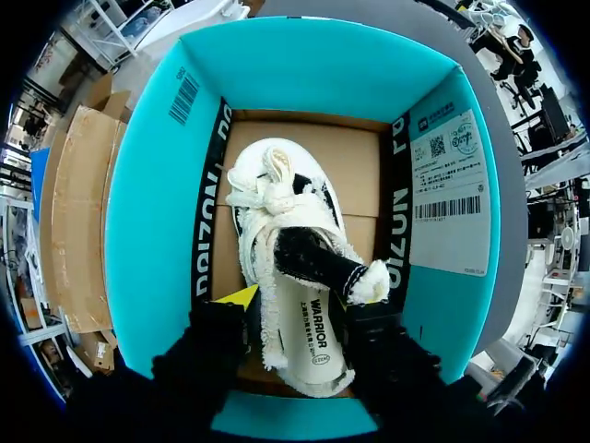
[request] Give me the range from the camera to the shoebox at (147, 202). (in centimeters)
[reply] about 9.6 cm
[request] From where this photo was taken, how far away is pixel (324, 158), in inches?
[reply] about 8.4 in
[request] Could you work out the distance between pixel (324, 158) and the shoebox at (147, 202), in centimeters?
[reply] about 18.1 cm
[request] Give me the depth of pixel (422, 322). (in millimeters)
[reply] about 113 mm
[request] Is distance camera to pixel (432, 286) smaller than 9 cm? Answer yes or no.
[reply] no
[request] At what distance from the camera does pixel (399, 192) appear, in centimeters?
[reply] about 17.1 cm
